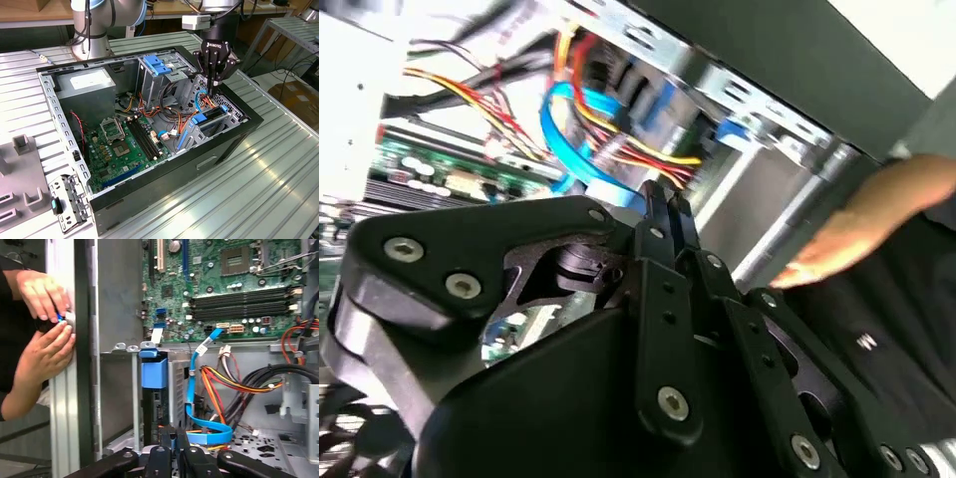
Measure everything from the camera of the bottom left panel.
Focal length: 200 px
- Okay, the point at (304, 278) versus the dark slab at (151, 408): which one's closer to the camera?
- The dark slab at (151, 408).
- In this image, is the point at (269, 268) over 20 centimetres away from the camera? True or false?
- True.
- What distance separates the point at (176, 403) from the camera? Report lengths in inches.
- Around 8.7 inches.
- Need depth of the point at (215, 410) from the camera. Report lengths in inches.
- Around 13.2 inches.
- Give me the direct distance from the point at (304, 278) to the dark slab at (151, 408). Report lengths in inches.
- Around 10.9 inches.
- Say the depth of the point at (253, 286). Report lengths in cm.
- Around 29.5 centimetres.
